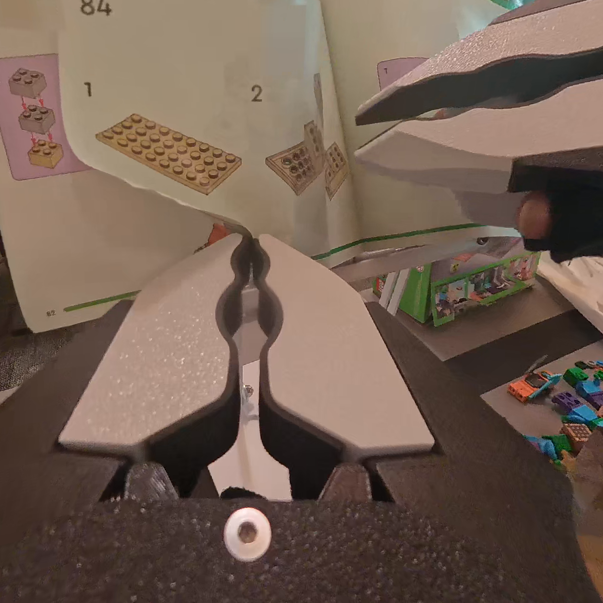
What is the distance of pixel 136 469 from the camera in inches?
2.32

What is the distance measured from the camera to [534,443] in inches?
13.48

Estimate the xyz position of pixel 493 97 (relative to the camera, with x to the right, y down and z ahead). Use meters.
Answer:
(0.071, -0.079, 0.152)

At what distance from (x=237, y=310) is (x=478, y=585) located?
71 millimetres

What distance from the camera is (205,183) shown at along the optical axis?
0.390ft

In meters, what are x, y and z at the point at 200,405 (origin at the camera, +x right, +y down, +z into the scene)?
(-0.019, 0.018, 0.069)

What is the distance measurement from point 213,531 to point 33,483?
1.13 inches

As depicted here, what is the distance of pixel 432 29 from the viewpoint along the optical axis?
0.234m

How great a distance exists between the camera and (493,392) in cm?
40.2

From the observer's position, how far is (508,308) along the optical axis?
1.695ft

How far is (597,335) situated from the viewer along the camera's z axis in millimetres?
480

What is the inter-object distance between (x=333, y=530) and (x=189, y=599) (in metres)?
0.019

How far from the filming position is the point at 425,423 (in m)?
0.073

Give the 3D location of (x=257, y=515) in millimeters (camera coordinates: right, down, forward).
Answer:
(-7, 28, 54)

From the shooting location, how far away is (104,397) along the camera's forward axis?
68 millimetres

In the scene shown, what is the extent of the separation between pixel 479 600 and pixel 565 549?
1.8cm
